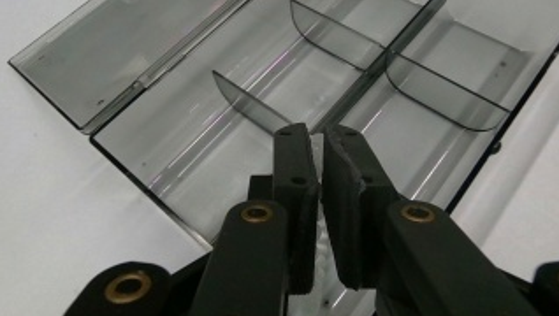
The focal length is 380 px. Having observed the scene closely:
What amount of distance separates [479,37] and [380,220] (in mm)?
169

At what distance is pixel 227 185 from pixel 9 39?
18.4 centimetres

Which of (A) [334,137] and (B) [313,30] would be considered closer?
(A) [334,137]

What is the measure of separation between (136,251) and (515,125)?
0.187 m

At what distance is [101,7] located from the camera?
0.249m

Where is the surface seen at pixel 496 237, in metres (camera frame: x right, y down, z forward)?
(0.091, 0.034, 0.158)

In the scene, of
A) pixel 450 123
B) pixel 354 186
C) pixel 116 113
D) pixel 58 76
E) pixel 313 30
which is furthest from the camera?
pixel 58 76

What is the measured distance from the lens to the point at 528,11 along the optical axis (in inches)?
7.08

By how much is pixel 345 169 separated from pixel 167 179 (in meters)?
0.119

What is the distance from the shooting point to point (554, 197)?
0.531ft

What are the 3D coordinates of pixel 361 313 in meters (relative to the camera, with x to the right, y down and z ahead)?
(0.032, 0.062, 0.151)

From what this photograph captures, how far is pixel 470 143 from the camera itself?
177 millimetres

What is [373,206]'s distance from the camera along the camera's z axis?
0.081 m

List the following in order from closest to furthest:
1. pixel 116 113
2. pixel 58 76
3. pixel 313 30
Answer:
pixel 116 113, pixel 313 30, pixel 58 76

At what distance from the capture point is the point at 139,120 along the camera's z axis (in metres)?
0.203

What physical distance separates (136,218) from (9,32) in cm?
16.9

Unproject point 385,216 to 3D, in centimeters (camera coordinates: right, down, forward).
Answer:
(2.1, 1.2, 7.5)

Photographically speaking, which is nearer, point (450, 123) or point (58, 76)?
point (450, 123)

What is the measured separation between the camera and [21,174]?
19.9 cm

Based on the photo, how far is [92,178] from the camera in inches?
7.61

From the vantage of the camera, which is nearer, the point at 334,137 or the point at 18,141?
the point at 334,137

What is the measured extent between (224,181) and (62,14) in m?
0.171

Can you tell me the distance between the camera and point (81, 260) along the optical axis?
0.174 meters
